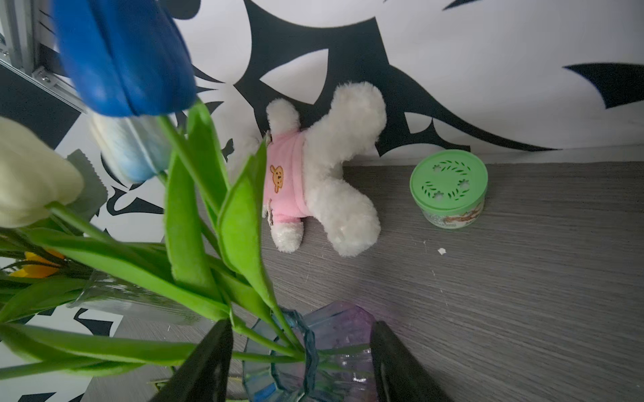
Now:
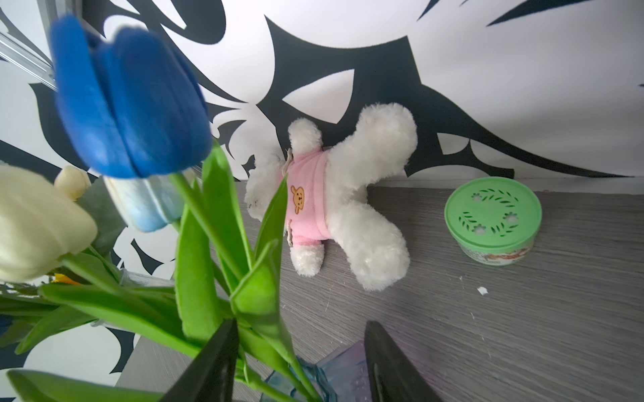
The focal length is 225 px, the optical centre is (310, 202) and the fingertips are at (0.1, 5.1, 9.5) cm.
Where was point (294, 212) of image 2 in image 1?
[274, 191]
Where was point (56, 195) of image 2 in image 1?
[45, 147]
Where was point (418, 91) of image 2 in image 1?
[386, 72]
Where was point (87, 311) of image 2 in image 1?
[78, 254]
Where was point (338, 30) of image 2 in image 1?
[313, 9]
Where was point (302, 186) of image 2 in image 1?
[281, 165]
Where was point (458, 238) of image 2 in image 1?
[421, 204]
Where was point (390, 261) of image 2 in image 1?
[362, 227]
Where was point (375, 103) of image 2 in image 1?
[348, 81]
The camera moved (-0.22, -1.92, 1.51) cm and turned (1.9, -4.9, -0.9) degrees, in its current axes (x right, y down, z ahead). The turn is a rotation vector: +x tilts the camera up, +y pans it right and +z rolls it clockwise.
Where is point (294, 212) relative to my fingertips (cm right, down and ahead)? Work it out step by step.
Same point in image 1: (274, 191)
Lens distortion: small, but non-square pixels can throw off triangulation
Estimated depth ≈ 33.9 cm
Right of the camera ≈ -2.3 cm
Down from the camera ≈ 1.4 cm
Offset = (right, down, depth) − fingertips = (-2.3, 1.4, 33.9) − (0.1, 5.1, 9.5) = (-2.4, -3.7, 24.4) cm
Between the fingers? no
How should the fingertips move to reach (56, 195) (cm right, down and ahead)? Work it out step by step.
Same point in image 1: (45, 147)
Lens distortion: small
Corrected for the turn = (45, 147) rotated by (-1.9, 4.9, 0.9) degrees = (89, 156)
Disparity in y = 156 − 195 = -39 px
Pixels from centre = 156 − 202 = -46 px
Depth = (focal length × move down − pixels from centre × move ahead) ÷ disparity = (225 × (-1.92) − (-46) × 1.51) ÷ (-39) = (-432 − (-69.46)) ÷ (-39) = -362.54 ÷ (-39) = 9.3 cm
Right of the camera = (x − centre x) × depth ÷ focal length = (56 − 310) × 9.3 ÷ 225 = -10.5 cm
Down from the camera = (y − centre y) × depth ÷ focal length = (195 − 202) × 9.3 ÷ 225 = -0.3 cm
Offset = (right, down, depth) − fingertips = (-10.5, -0.3, 9.3) − (0.1, 5.1, 9.5) = (-10.6, -5.4, -0.2) cm
Between the fingers? no
